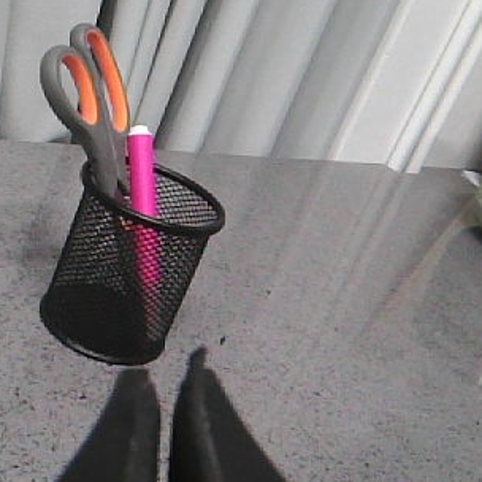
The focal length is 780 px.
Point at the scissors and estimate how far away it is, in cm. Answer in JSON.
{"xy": [97, 119], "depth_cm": 42.9}
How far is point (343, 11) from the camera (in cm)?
89.8
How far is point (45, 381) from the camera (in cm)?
41.8
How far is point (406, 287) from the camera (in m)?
0.717
